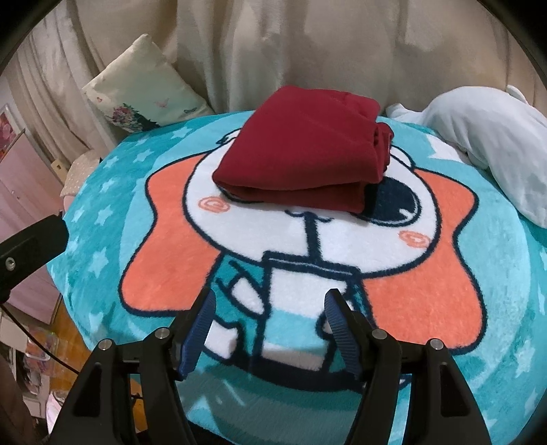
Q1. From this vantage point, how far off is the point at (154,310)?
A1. About 192 mm.

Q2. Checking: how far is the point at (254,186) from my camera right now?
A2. About 215 mm from the camera.

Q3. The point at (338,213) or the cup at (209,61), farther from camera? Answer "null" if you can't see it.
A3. null

